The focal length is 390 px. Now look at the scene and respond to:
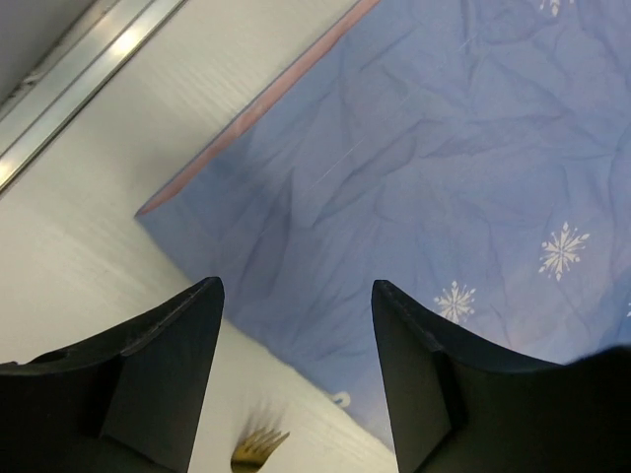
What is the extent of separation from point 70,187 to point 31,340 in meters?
0.084

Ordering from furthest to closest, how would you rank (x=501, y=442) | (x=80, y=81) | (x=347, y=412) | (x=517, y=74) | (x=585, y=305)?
1. (x=585, y=305)
2. (x=347, y=412)
3. (x=517, y=74)
4. (x=80, y=81)
5. (x=501, y=442)

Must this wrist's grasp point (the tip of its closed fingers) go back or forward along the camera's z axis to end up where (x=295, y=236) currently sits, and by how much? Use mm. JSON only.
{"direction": "forward", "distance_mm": 70}

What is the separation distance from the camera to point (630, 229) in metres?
0.284

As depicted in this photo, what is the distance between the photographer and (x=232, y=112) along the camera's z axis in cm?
19.6

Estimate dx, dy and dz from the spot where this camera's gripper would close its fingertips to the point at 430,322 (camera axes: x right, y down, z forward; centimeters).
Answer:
(3.6, 0.3, -5.2)

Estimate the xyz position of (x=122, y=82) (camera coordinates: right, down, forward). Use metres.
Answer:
(-0.089, -0.076, 0.181)

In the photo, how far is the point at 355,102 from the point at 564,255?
0.190m

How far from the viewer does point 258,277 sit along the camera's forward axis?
219 mm

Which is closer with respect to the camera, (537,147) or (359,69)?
(359,69)

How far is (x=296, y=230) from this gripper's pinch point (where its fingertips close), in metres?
0.073

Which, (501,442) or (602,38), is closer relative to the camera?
(501,442)

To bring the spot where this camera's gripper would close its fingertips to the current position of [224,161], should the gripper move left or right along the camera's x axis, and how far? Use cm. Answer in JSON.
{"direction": "left", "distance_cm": 4.0}

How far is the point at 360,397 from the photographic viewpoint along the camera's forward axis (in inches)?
10.12

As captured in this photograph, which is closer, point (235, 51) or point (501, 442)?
point (501, 442)

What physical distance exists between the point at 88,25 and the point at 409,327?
195 mm

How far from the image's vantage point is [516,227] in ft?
0.842

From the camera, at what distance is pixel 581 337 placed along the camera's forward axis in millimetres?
300

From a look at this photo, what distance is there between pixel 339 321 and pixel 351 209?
0.071 meters

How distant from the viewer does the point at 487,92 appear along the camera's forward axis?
0.228m

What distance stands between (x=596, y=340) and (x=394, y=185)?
22.7 cm

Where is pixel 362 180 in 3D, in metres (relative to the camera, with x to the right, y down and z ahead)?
(0.029, -0.036, 0.221)

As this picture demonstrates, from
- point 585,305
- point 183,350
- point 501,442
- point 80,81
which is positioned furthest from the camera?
point 585,305

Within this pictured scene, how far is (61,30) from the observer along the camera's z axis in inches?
7.05

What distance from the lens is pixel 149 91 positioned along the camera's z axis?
185mm

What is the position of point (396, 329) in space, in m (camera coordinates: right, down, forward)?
(0.024, 0.024, 0.108)

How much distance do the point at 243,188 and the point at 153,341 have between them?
0.129 m
